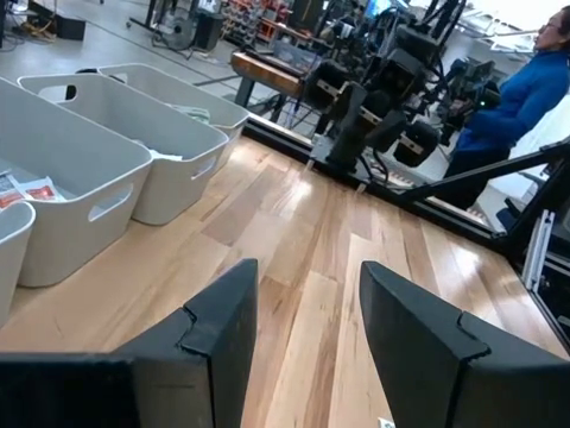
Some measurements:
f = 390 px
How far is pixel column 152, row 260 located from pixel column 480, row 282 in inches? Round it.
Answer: 19
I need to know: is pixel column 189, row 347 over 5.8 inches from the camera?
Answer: no
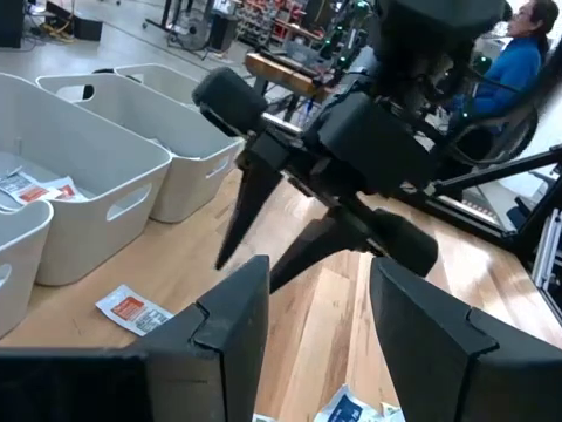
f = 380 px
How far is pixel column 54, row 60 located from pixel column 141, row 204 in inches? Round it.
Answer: 131
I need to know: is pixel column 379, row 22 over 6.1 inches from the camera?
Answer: yes
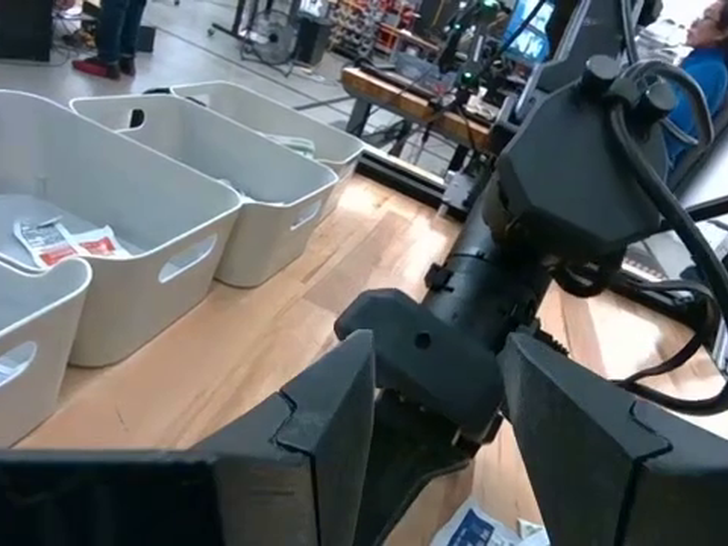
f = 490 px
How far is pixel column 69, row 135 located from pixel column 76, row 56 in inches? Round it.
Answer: 140
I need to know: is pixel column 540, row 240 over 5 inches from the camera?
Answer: yes
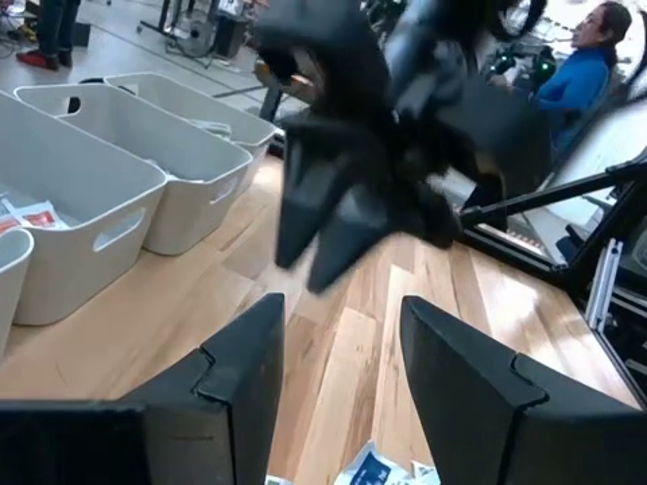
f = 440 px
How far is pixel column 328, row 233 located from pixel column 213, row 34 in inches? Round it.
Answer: 175
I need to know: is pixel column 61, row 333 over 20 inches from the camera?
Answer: no
